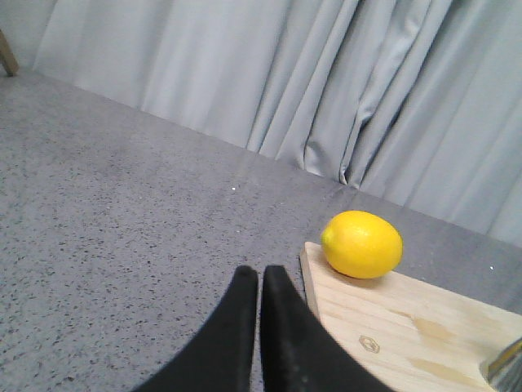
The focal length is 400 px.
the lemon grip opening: 8 centimeters
